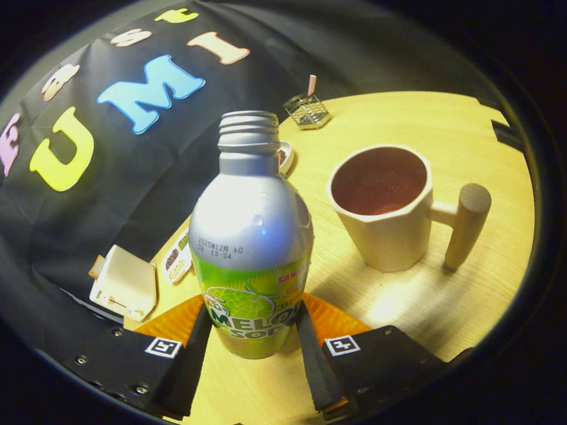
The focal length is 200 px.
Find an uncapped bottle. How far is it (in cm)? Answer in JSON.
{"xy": [251, 233], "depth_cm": 7.3}
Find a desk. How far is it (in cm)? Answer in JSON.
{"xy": [403, 306], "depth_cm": 12.1}
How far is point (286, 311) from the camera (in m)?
0.098
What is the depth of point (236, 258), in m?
0.074
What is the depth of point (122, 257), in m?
0.414
